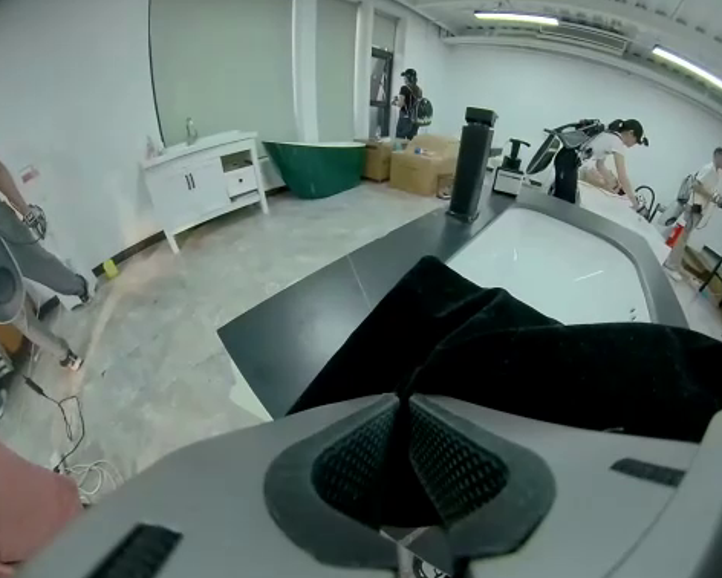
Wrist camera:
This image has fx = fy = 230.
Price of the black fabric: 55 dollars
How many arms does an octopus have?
An octopus has eight arms.

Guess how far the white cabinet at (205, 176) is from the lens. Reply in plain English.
5.6ft from the camera.

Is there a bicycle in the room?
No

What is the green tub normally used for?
Taking a bath

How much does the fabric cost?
55 dollars

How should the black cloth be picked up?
Pinch a raised fold and lift gently

